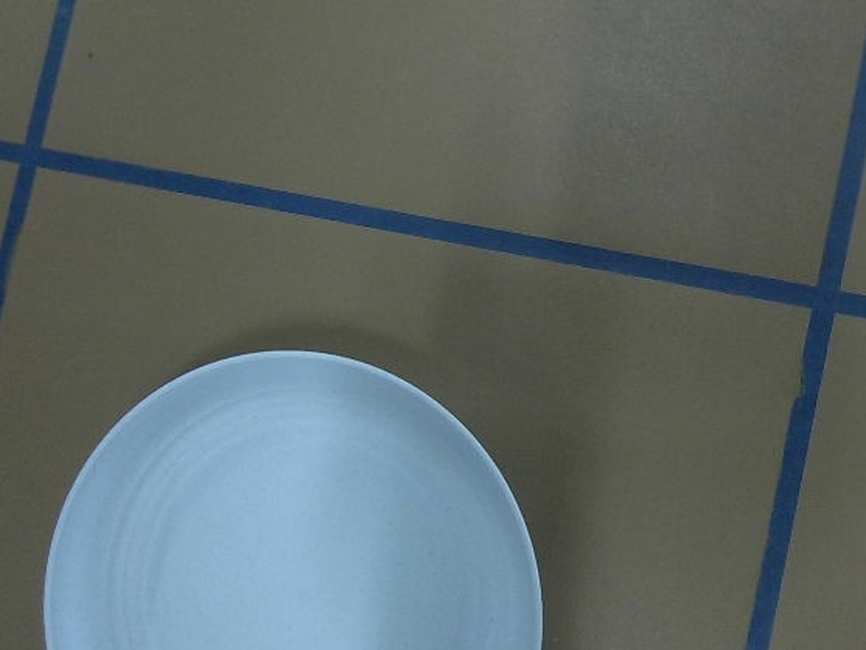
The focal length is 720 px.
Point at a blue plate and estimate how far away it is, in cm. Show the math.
Pixel: (297, 549)
Opposite edges: (52, 542), (530, 542)
Size in the image = 530 − 52 = 478 px
Physical size ≈ 22.2 cm
Depth = focal length × physical size / size in the image = 720 × 22.2 / 478 = 33.4 cm
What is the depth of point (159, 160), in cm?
36.1
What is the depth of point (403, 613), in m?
0.33
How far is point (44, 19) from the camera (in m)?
0.37
